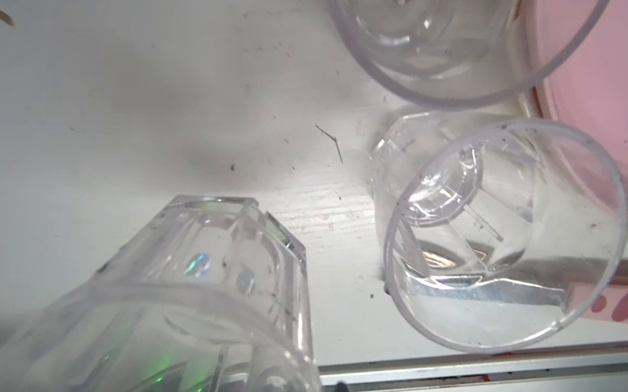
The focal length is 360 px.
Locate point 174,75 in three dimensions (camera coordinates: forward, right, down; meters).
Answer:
(0.187, -0.073, -0.059)

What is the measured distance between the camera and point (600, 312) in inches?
8.43

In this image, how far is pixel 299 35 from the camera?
182 mm

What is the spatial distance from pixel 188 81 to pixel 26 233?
0.134 meters

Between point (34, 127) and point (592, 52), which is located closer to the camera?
point (592, 52)

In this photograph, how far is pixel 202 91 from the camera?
0.190 metres

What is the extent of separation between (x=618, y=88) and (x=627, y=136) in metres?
0.024

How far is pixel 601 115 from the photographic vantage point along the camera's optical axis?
0.563 feet

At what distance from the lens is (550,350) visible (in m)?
0.251

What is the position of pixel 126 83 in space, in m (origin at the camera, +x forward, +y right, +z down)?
(0.188, -0.098, -0.055)

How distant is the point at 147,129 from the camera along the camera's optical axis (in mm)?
196

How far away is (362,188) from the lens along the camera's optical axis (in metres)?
0.209

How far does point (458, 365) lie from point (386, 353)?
0.054m

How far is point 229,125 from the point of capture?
19.6 centimetres

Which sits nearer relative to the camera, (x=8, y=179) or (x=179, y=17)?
(x=179, y=17)

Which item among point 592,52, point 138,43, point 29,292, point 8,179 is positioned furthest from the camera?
point 29,292
